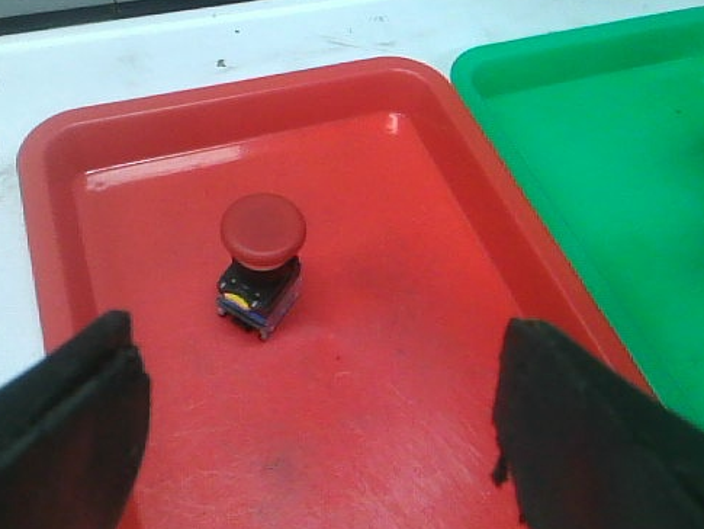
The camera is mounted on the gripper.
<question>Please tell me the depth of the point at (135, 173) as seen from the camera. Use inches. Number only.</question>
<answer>16.3</answer>
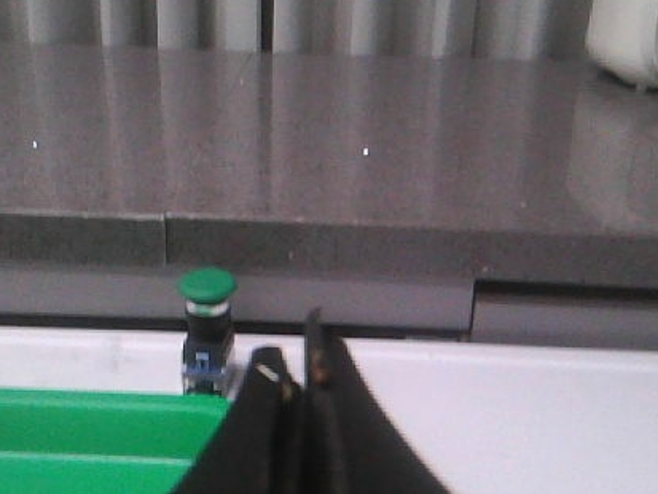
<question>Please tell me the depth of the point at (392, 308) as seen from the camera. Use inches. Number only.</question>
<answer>23.6</answer>
